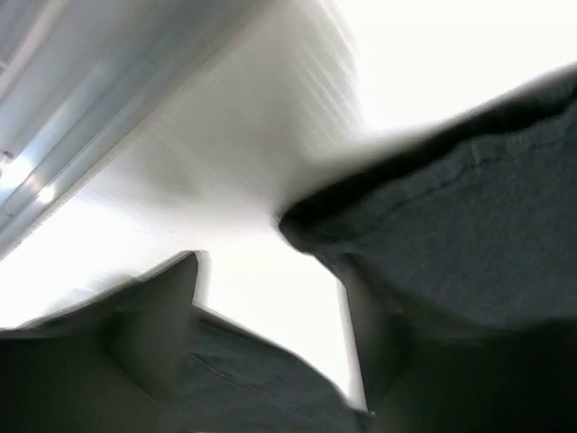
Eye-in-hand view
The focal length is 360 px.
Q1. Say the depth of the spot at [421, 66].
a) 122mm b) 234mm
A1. a

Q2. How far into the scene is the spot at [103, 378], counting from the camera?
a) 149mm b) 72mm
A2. b

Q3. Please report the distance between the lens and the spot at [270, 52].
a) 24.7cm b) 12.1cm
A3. b

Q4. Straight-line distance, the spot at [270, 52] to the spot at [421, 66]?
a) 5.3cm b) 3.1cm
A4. a

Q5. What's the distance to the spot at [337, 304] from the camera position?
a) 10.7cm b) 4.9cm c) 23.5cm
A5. c

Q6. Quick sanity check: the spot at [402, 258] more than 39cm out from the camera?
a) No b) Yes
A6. a

